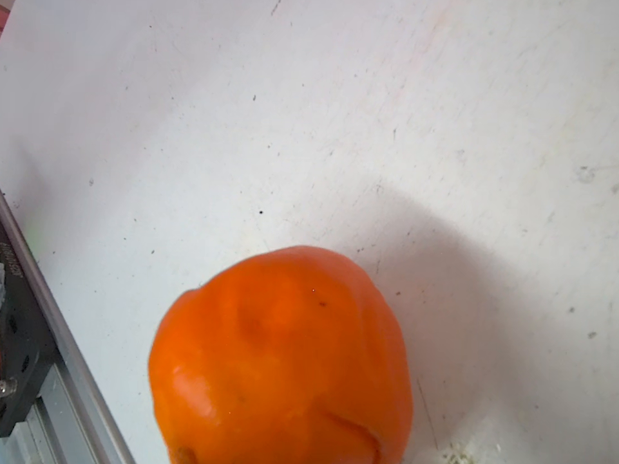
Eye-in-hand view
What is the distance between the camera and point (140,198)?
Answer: It's 10.2 inches away.
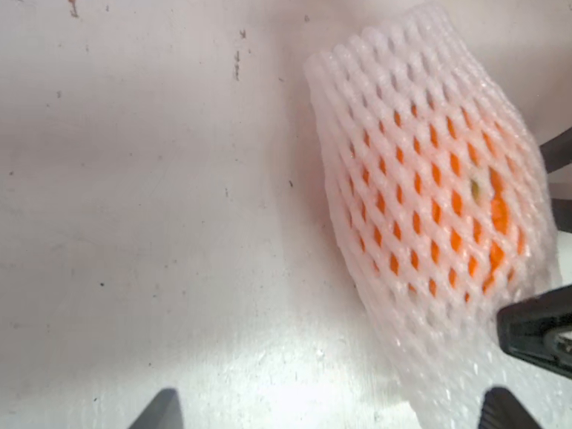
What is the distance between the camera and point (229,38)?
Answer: It's 6.8 inches away.
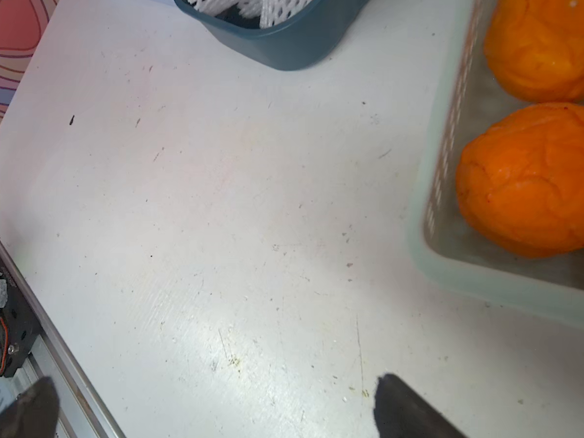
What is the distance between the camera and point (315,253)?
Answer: It's 10.0 inches away.
